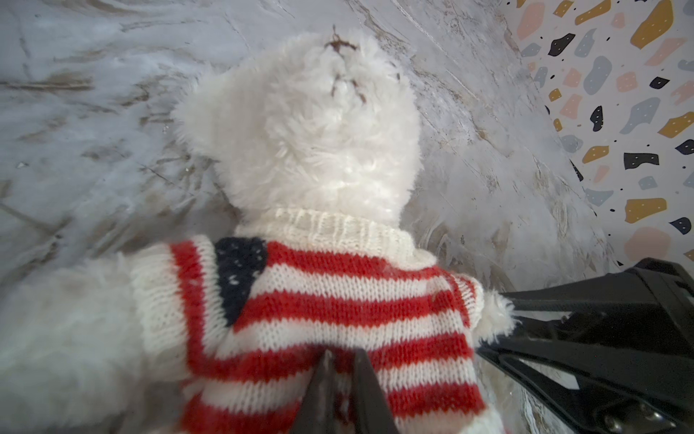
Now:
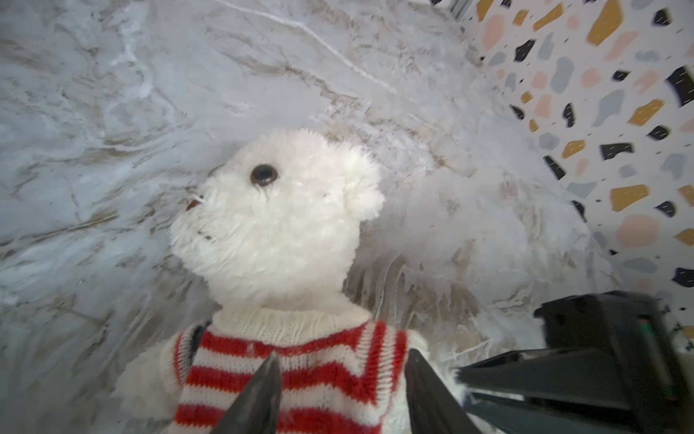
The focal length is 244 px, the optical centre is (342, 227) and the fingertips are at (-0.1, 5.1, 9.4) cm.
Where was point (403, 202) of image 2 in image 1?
[445, 166]
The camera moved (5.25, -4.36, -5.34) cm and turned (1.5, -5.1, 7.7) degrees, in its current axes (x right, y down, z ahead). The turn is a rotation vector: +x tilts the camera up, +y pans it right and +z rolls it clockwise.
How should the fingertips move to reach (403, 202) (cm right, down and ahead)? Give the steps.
Match in image 1: (445, 166)
Lens distortion: small
Without the rotation = (445, 166) rotated by (-1.5, 5.1, -7.7) degrees = (462, 155)
Shift in x = 462 - 403 = 59 px
Pixels from centre = 462 - 342 = 120 px
Depth = (focal length * move right - pixels from centre * move ahead) / shift = (244 * 5.25 - 120 * (-5.34)) / 59 = (1281 - (-640.8)) / 59 = 1921.8 / 59 = 32.6 cm
Right of the camera = (x - centre x) * depth / focal length = (403 - 342) * 32.6 / 244 = 8.2 cm
Down from the camera = (y - centre y) * depth / focal length = (202 - 227) * 32.6 / 244 = -3.3 cm
From the fingertips = (right, down, depth) - fingertips = (8.2, -3.3, 32.6) - (-0.1, 5.1, 9.4) = (8.3, -8.4, 23.2) cm
Between the fingers? no
